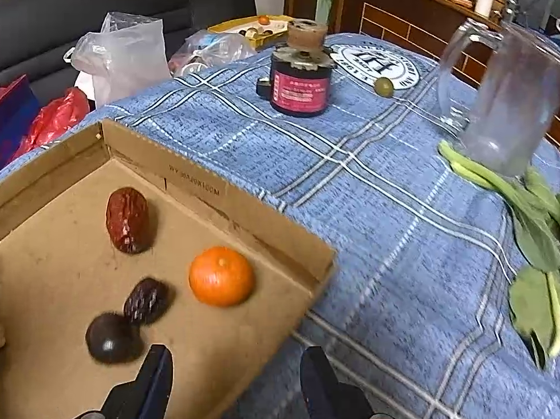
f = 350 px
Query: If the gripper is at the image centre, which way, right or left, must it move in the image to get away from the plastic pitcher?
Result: left
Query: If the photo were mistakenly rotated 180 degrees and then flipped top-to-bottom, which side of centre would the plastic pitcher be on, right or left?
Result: left
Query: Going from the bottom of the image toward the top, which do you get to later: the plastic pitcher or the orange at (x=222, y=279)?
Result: the plastic pitcher
